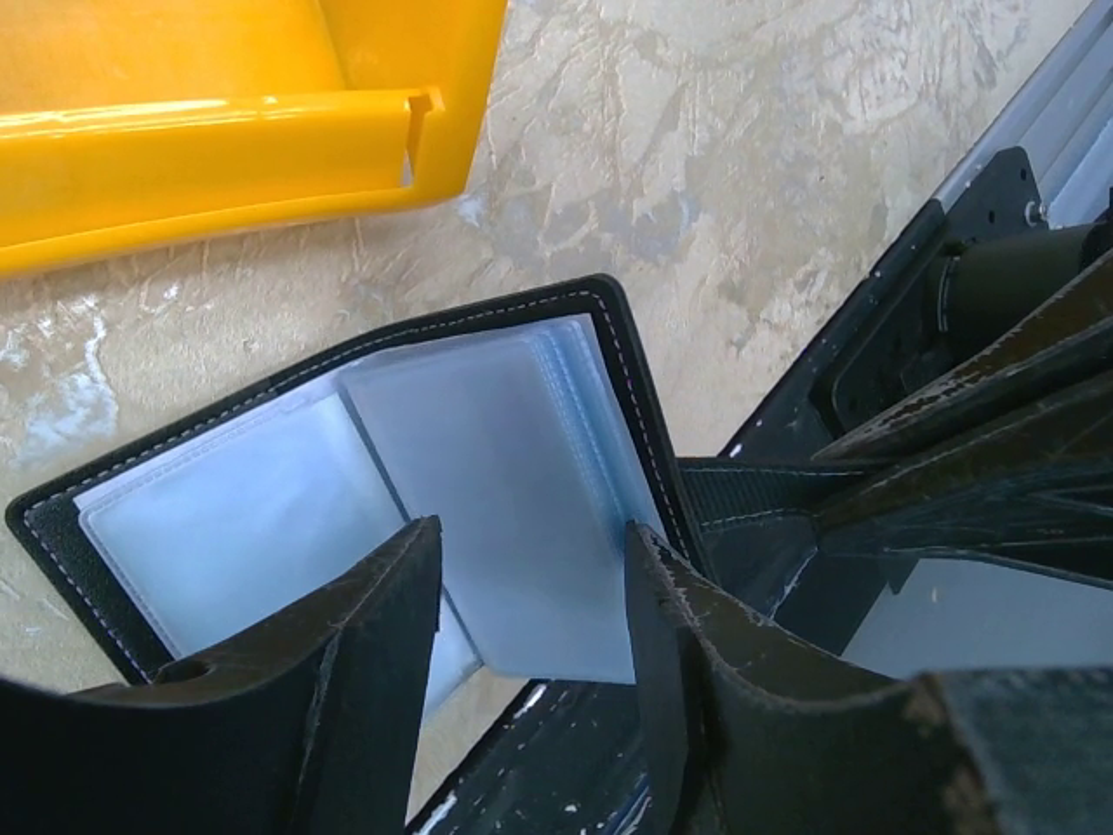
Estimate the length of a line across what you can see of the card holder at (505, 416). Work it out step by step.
Physical size ~ 12.9 cm
Edges: (77, 611), (673, 462)
Size in the image = sqrt((673 - 77)**2 + (611 - 462)**2) = 614 px
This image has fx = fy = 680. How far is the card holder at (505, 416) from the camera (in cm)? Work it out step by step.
Distance from the camera = focal length * physical size / size in the image = 680 * 12.9 / 614 = 14.3 cm
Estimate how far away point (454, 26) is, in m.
0.13
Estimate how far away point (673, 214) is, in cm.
23.4
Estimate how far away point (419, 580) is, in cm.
12.0
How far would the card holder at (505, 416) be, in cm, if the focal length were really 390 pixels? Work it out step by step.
Distance from the camera = focal length * physical size / size in the image = 390 * 12.9 / 614 = 8.2 cm
